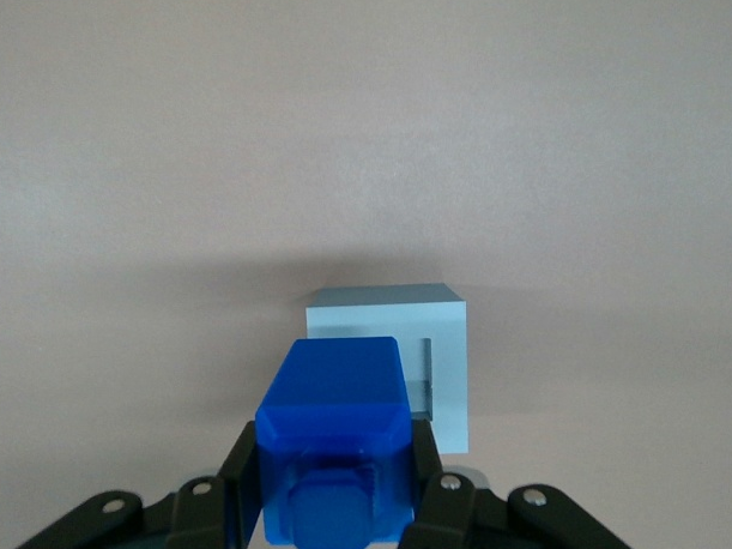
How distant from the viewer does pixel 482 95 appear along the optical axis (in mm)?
320

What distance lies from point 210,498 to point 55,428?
324 millimetres

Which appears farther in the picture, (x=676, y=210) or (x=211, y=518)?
(x=676, y=210)

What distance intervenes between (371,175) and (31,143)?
0.242 m

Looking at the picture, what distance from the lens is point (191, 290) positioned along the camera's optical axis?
337 mm

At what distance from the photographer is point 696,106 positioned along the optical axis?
320 mm

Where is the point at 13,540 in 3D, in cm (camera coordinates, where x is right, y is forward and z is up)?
(-27.3, 35.9, -20.6)

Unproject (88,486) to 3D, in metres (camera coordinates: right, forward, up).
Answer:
(-0.214, 0.355, -0.163)

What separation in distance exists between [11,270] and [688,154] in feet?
1.627

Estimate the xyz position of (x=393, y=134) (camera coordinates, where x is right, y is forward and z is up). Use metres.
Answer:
(0.019, 0.324, 0.098)

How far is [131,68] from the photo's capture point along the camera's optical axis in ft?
1.048

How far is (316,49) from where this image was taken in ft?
1.041

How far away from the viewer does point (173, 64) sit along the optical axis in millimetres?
319

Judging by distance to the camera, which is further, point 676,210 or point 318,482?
point 676,210

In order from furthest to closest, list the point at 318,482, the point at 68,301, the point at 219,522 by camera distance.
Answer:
the point at 68,301
the point at 318,482
the point at 219,522

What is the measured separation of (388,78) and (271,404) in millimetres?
256

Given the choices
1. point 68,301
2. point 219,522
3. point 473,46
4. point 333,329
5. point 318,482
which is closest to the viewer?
point 219,522

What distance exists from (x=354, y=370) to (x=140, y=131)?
260mm

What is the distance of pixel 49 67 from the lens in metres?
0.320

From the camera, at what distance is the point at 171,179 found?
0.328 metres

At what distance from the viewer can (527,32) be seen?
1.033 ft

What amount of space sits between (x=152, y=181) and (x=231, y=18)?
0.126 meters

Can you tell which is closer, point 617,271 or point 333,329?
point 333,329
